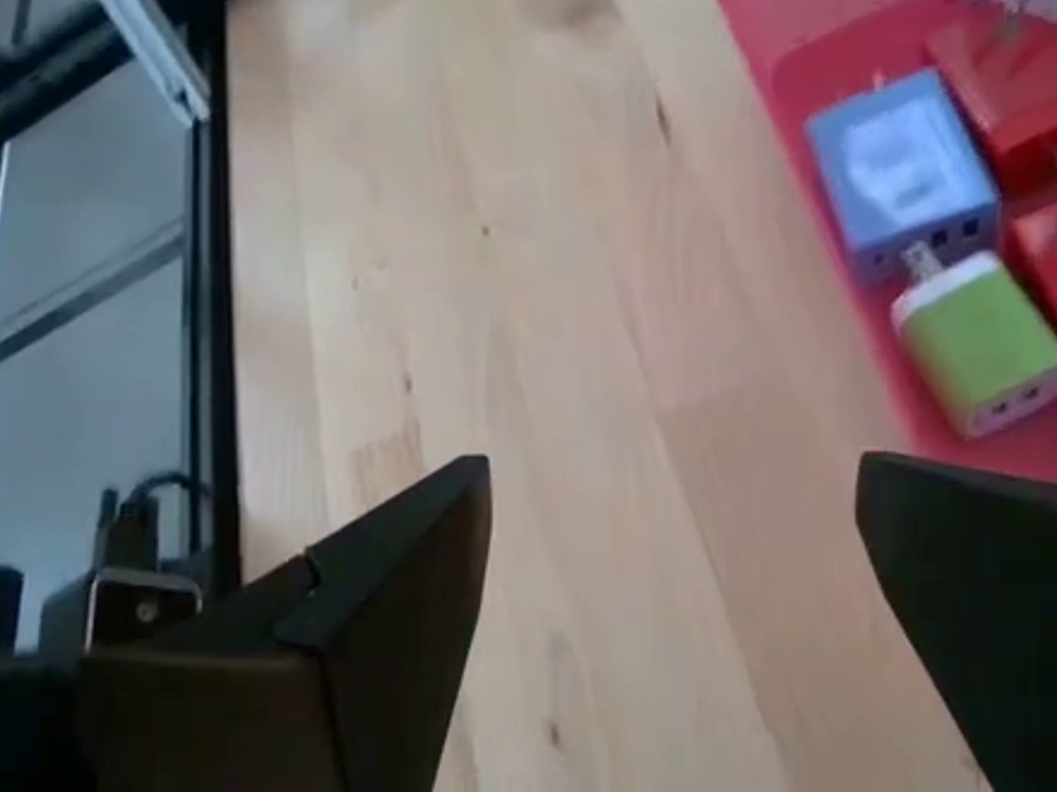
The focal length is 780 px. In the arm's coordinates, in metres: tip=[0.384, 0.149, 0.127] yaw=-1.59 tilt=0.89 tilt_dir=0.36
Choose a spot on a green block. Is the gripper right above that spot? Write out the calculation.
Green block: pixel (981, 344)
Spot straight below the gripper: (852, 614)
Error right in the image ≈ 0.047 m
Error up in the image ≈ 0.063 m
Image right, in the arm's axes = (cos(yaw), sin(yaw)) = (cos(-1.59), sin(-1.59)) = (-0.019, -1.000)
Image up, in the arm's axes = (-sin(yaw), cos(yaw)) = (1.000, -0.019)
Move = error right × image right + error up × image up = 0.047 × (-0.019, -1.000) + 0.063 × (1.000, -0.019) = (0.062, -0.048) m
New position = tip + move = (0.384, 0.149) + (0.062, -0.048) = (0.446, 0.101) m
Length of the move = √(0.062² + (-0.048)²) = 0.078 m
Lined up (within 0.02 m)? 0.078 ≥ 0.02, so no
